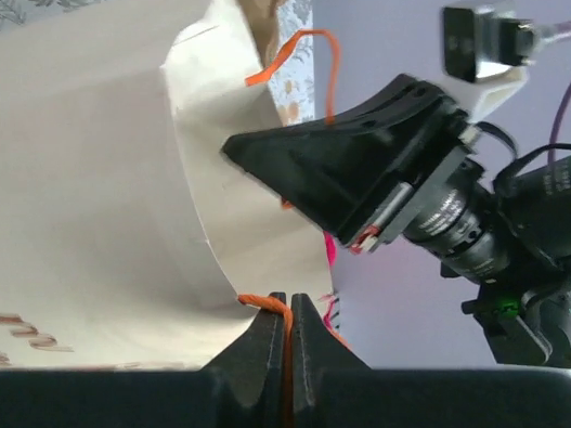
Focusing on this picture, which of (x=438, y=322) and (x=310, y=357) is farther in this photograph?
(x=438, y=322)

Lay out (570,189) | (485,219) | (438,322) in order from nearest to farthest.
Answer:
1. (570,189)
2. (485,219)
3. (438,322)

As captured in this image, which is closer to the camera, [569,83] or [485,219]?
[485,219]

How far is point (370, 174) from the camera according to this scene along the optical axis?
26.6cm

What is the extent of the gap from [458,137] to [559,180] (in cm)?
7.0

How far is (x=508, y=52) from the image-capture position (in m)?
0.254

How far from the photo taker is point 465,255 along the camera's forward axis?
29.7cm

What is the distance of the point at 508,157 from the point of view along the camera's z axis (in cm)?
75.3

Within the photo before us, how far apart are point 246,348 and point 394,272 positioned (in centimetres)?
83.3

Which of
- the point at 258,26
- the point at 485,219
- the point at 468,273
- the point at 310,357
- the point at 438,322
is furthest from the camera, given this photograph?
the point at 438,322

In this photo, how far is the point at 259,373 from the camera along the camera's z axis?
0.259 feet

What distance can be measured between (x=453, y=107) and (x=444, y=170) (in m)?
0.034

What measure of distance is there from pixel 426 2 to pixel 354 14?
128 mm

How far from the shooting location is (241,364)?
0.084 meters

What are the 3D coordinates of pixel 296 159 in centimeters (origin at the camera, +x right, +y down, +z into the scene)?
(0.6, -3.0, 26.3)

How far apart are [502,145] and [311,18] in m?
0.384

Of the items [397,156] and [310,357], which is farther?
[397,156]

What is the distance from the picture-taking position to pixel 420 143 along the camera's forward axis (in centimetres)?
25.7

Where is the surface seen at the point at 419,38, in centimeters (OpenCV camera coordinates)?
(22.8, -29.7, 79.4)

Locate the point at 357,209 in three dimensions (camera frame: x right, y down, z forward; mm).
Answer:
(41, -2, 268)

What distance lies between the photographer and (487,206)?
11.40 inches

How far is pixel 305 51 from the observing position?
796 mm

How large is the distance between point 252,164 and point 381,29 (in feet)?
2.179
